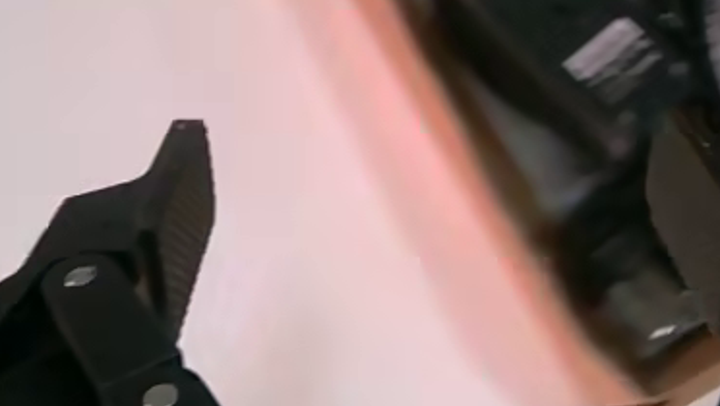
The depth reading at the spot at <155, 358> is nine centimetres.
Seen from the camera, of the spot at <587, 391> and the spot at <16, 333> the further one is the spot at <587, 391>.
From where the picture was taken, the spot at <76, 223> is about twelve centimetres away.
